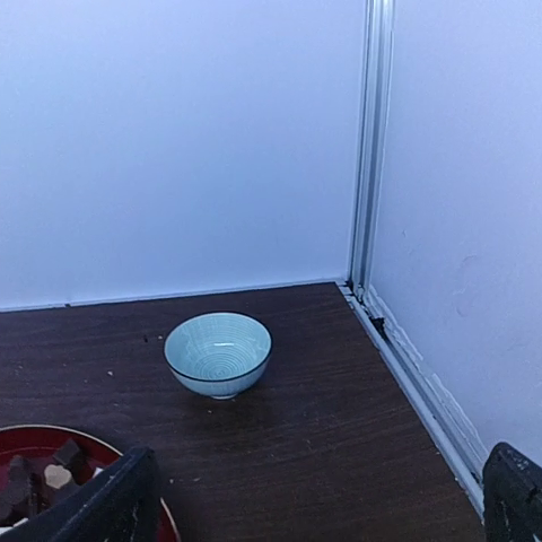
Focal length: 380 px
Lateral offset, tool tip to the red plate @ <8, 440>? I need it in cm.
left: 30.5 cm
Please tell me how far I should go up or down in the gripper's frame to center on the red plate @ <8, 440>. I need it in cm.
down: 17.8 cm
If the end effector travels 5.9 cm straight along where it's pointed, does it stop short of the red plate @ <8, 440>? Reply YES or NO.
YES
